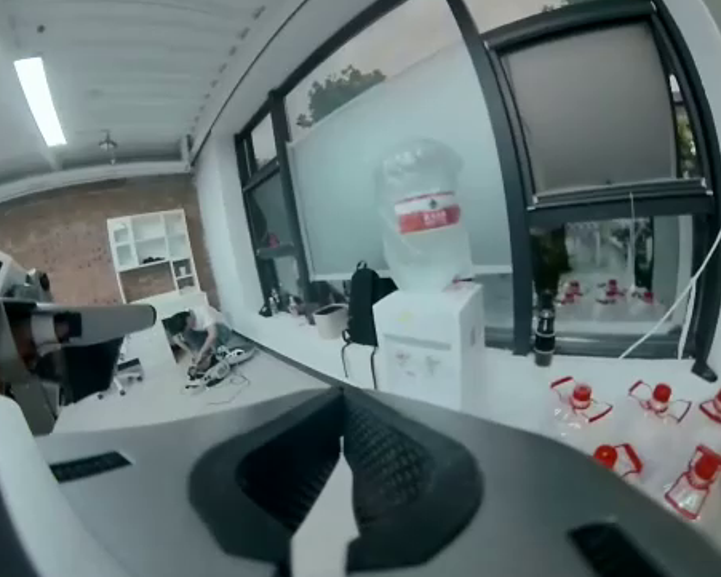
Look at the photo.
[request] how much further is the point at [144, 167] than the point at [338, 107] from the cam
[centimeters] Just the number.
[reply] 70.5
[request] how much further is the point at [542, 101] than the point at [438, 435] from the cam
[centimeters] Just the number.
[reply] 68.3
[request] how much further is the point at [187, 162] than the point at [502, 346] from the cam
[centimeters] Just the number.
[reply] 136.9
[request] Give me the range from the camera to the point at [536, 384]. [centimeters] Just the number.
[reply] 87.7
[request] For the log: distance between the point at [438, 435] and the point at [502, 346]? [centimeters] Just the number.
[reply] 134.7
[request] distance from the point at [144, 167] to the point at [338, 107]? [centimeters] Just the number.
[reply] 270.0
